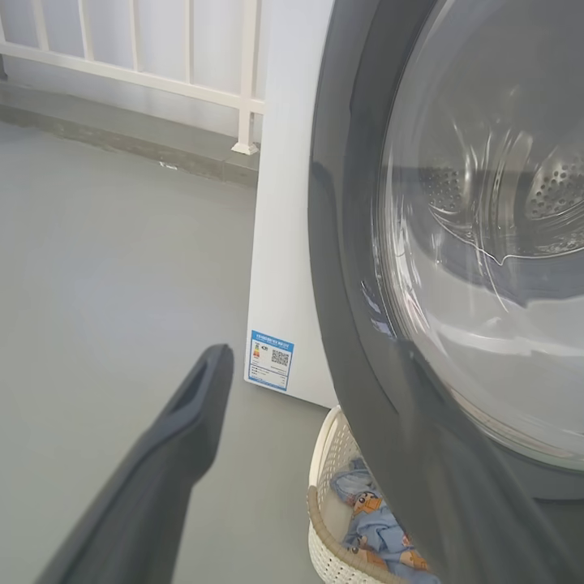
Would a 10cm slot accommodate the small blue label widthwise?
A) Yes
B) No
Answer: A)
